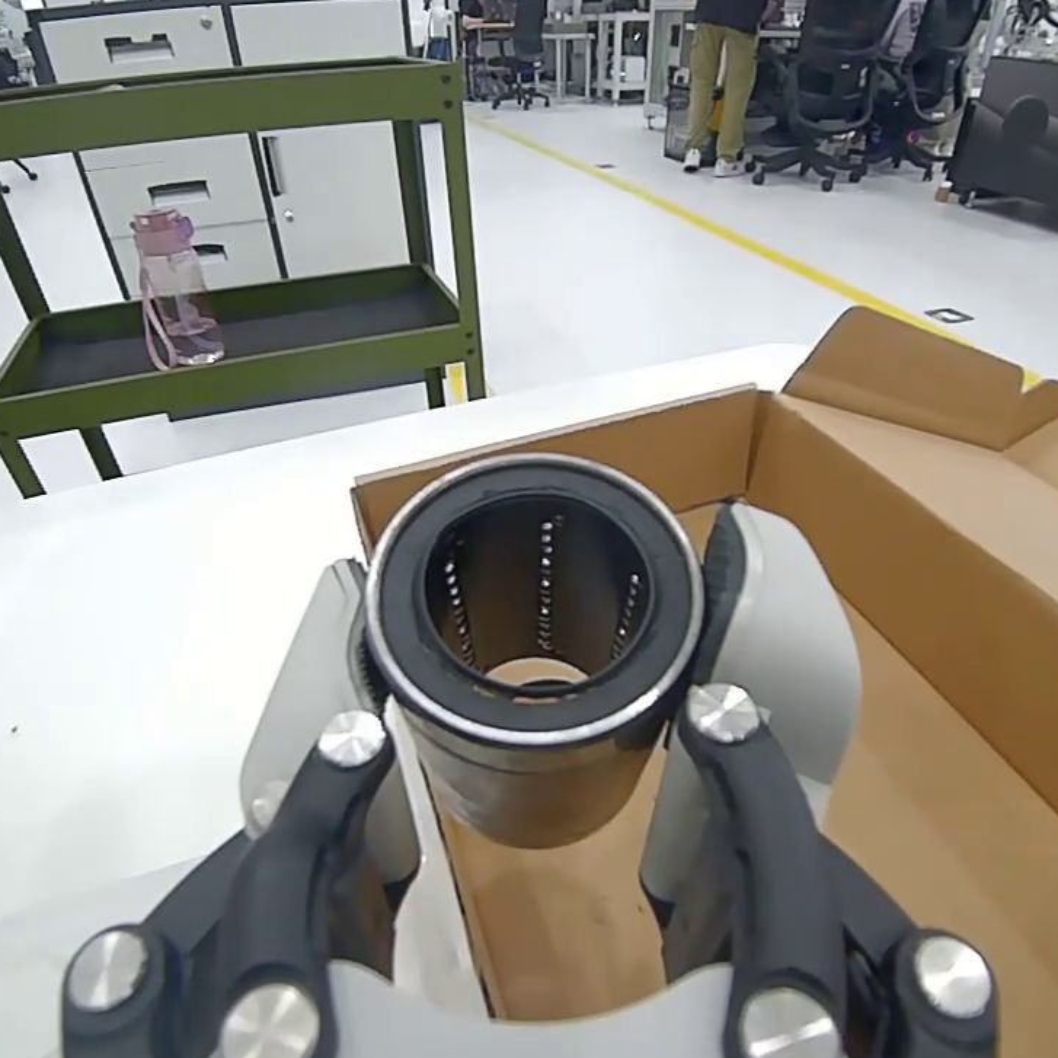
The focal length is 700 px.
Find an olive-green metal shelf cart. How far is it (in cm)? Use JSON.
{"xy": [374, 303], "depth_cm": 118.5}
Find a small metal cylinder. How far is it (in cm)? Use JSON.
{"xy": [536, 591], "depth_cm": 13.2}
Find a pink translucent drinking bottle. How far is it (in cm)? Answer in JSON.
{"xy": [181, 331], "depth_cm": 102.7}
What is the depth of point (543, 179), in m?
3.74
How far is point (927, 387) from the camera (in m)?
0.39
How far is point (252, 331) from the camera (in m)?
1.14
